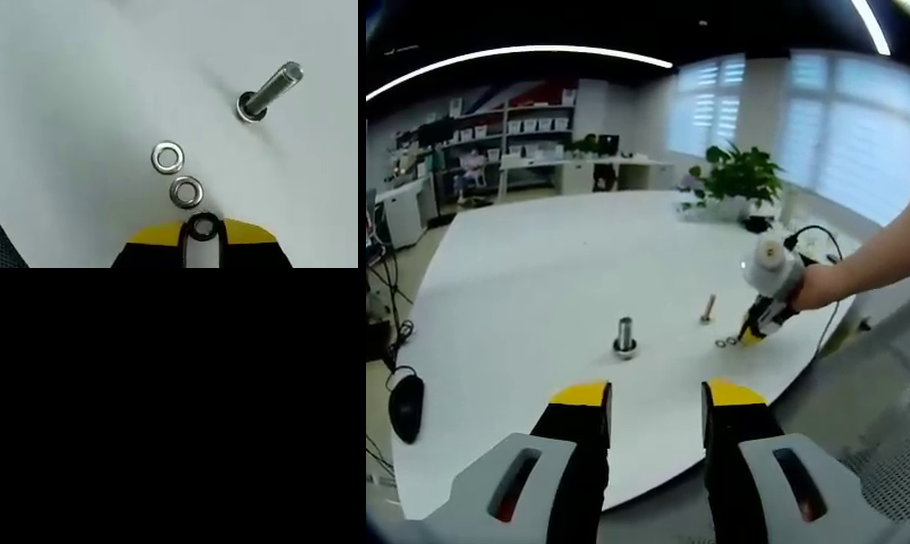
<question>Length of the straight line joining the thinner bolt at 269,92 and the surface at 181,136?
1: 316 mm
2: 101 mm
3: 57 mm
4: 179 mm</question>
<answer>3</answer>
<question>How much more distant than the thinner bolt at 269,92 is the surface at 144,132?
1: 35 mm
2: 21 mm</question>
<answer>1</answer>
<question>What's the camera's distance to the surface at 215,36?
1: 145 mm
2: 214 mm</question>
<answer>1</answer>
